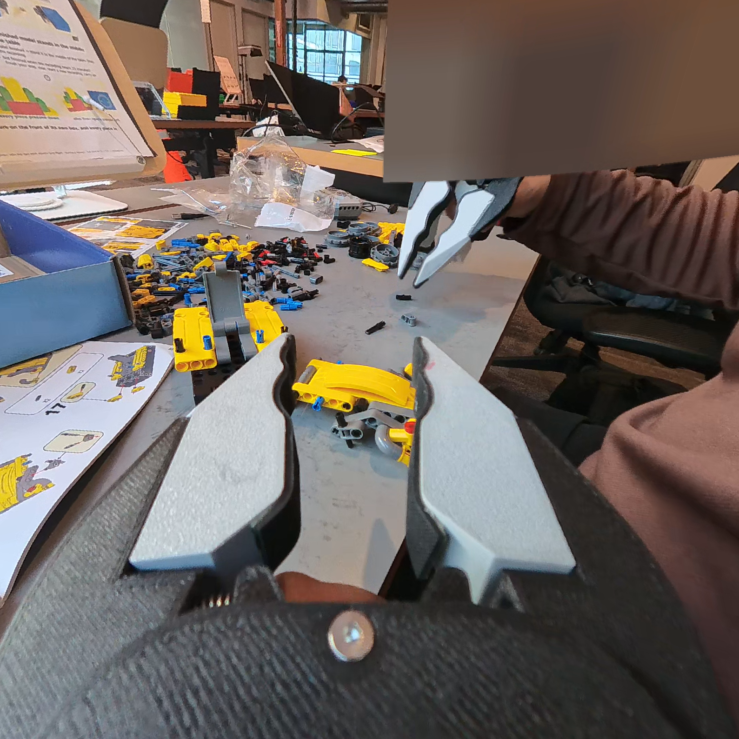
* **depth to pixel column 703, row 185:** 231.6 centimeters
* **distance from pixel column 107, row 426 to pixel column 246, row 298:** 18.3 centimeters
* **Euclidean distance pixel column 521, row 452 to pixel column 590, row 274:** 41.7 centimeters
